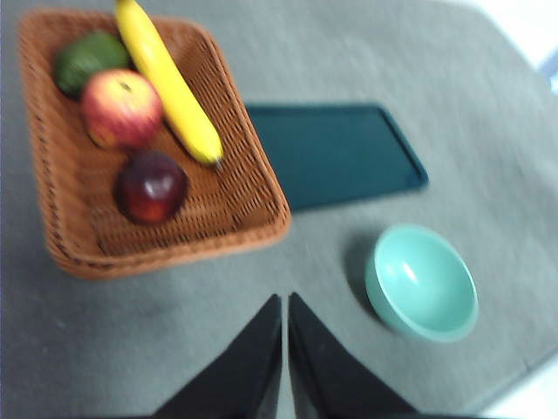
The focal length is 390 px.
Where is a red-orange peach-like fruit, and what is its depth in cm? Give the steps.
Location: (123, 106)
Opposite edges: (120, 69), (123, 145)
Apparent size = sqrt((123 - 120)**2 + (145 - 69)**2) = 76 px
Real size ~ 7.0 cm
Depth = focal length * real size / apparent size = 390 * 7.0 / 76 = 35.9 cm
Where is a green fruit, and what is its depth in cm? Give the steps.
Location: (90, 60)
Opposite edges: (55, 81), (121, 42)
Apparent size = sqrt((121 - 55)**2 + (81 - 42)**2) = 77 px
Real size ~ 7.6 cm
Depth = focal length * real size / apparent size = 390 * 7.6 / 77 = 38.5 cm
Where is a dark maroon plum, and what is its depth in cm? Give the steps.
Location: (151, 186)
Opposite edges: (128, 218), (172, 159)
Apparent size = sqrt((172 - 128)**2 + (218 - 159)**2) = 74 px
Real size ~ 6.3 cm
Depth = focal length * real size / apparent size = 390 * 6.3 / 74 = 33.2 cm
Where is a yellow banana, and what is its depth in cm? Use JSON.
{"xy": [166, 81], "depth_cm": 40.7}
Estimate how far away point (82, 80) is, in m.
0.377
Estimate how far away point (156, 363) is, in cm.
32.2
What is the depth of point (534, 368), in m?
0.472
